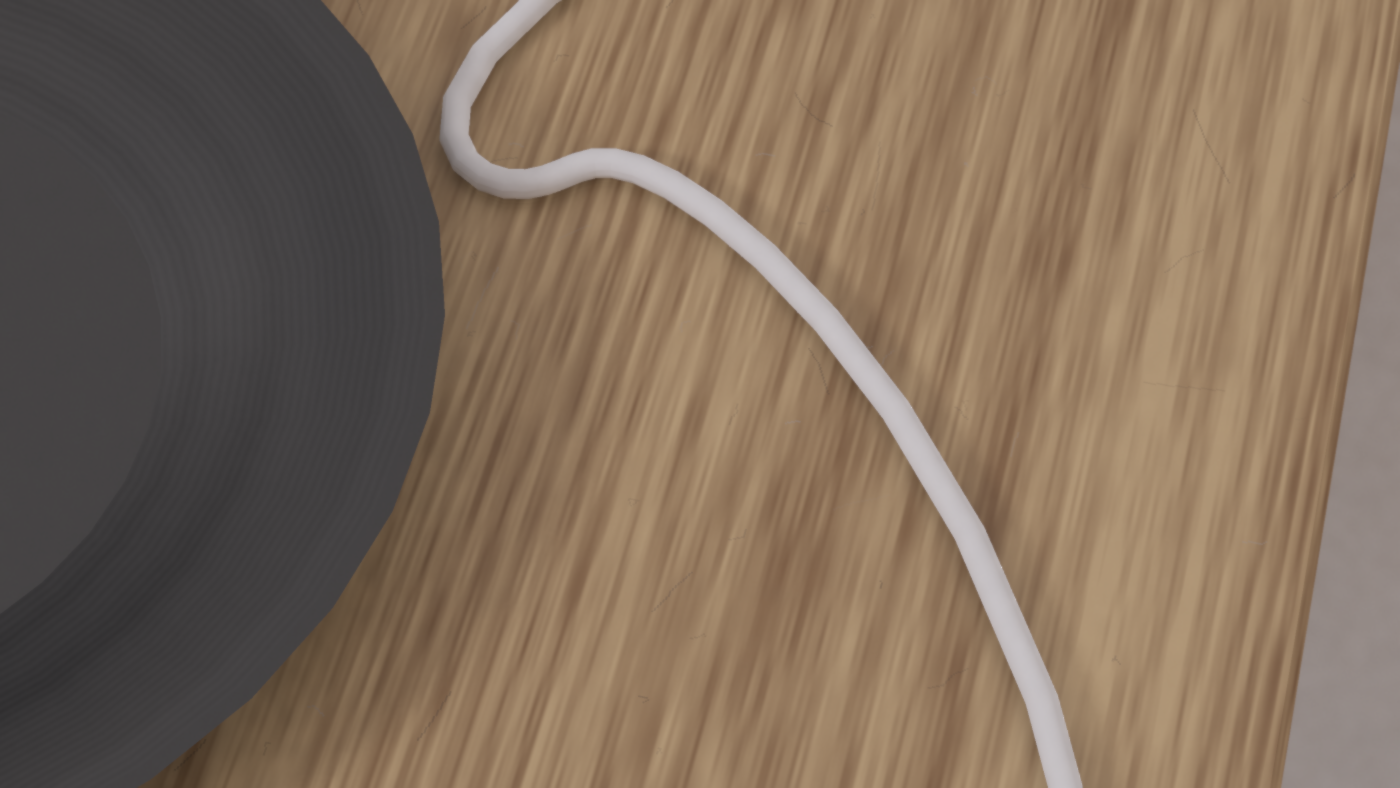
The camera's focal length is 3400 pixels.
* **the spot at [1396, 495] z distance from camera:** 142.8 centimeters
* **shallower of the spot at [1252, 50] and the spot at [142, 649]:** The spot at [142, 649]
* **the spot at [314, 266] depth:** 63.2 centimeters
